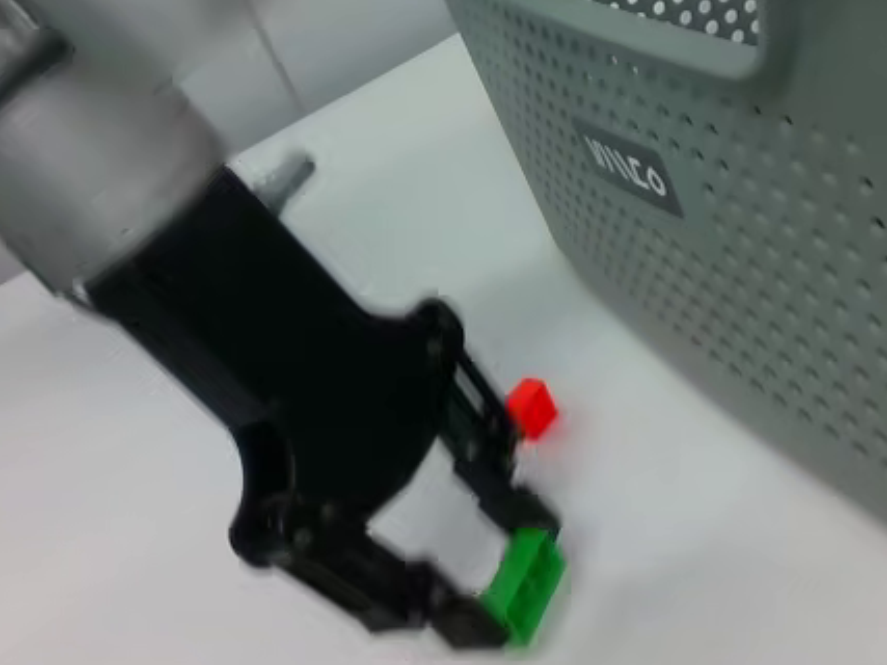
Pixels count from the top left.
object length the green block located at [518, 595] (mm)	28
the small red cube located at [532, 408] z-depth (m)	0.419
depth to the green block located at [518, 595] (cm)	34.3
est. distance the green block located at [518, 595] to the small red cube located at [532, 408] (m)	0.085
